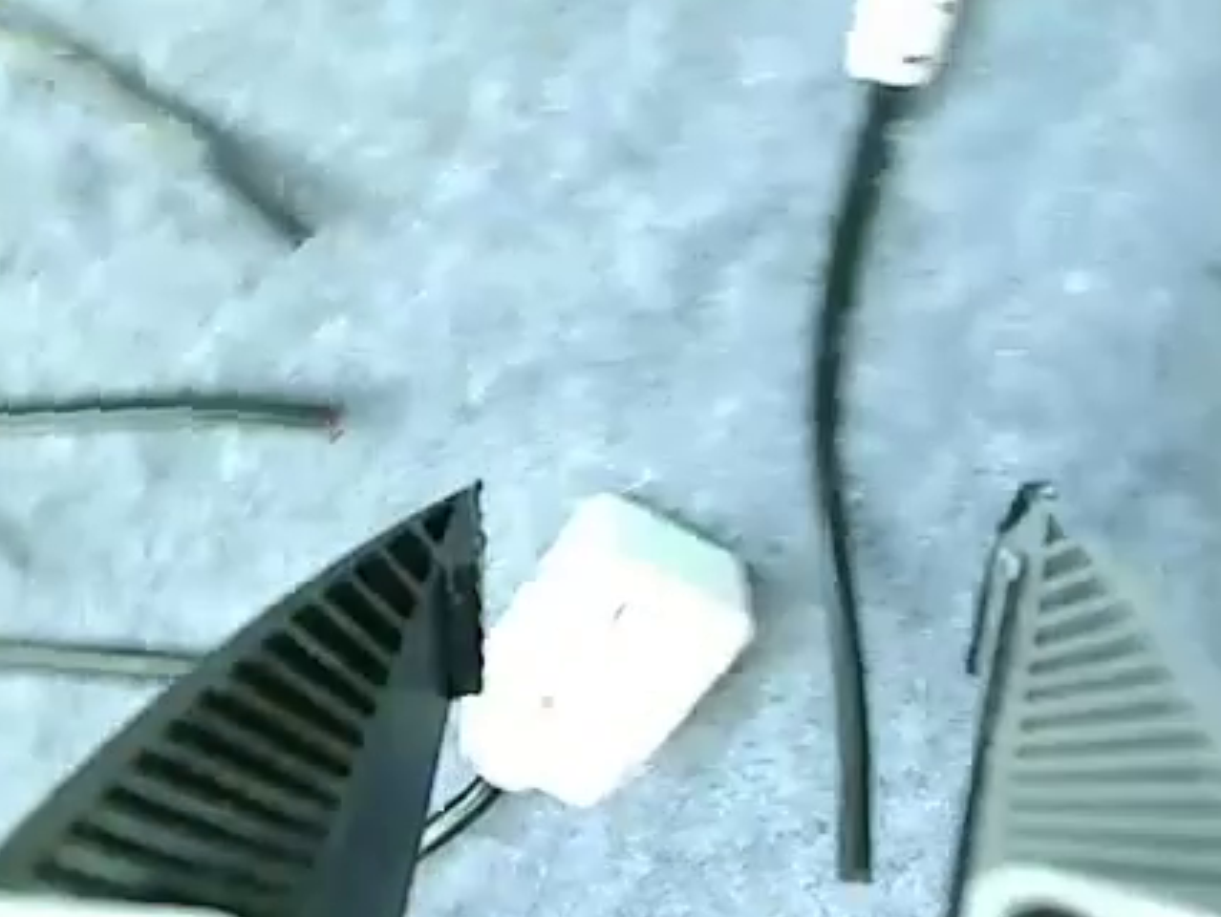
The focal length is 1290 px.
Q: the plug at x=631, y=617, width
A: 3.3cm
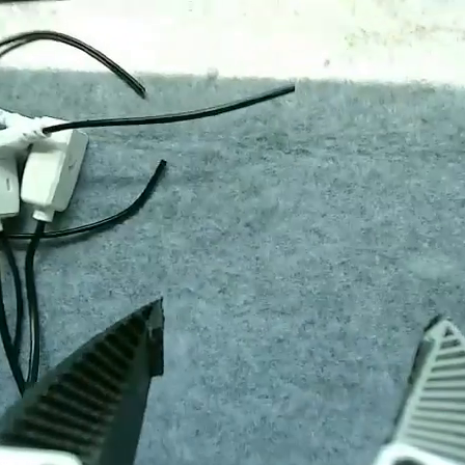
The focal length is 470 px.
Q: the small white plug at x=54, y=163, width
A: 3.0cm
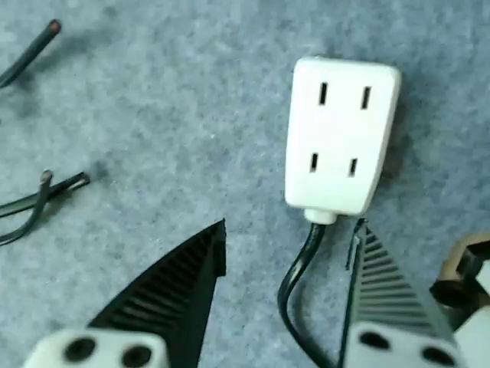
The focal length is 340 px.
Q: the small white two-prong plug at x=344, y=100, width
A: 2.9cm
